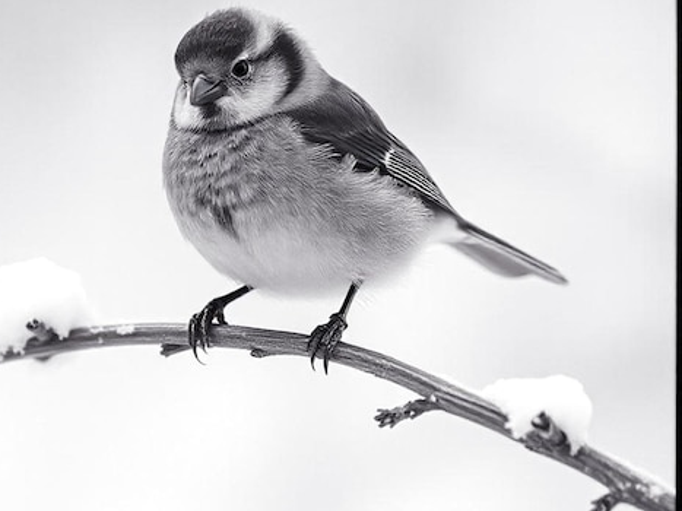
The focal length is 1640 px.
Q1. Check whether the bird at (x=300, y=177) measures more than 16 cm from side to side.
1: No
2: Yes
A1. 1

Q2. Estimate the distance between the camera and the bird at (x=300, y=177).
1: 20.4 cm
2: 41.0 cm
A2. 2

